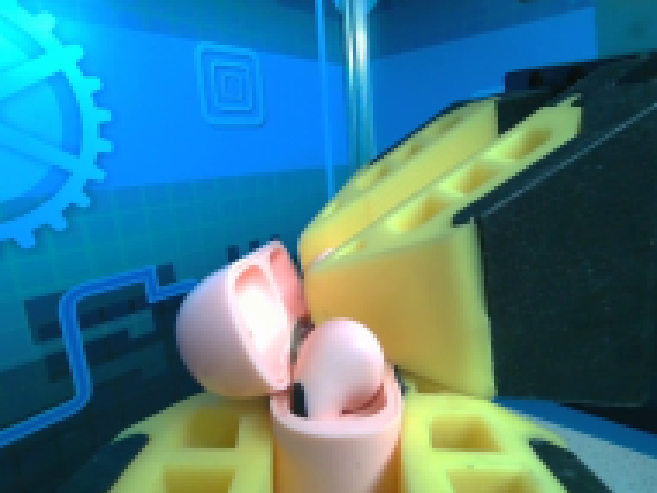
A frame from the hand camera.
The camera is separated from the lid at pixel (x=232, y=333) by 65mm.
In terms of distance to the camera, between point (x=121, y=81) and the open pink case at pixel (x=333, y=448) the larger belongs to point (x=121, y=81).
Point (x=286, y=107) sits 690mm from the camera.
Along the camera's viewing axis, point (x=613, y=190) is 61mm out.
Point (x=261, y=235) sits 675mm from the camera.
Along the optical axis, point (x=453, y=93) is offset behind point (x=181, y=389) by 91mm.
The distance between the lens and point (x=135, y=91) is 509mm.
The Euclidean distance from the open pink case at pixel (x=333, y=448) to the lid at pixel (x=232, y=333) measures 23mm.
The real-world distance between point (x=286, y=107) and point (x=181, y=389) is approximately 477mm.
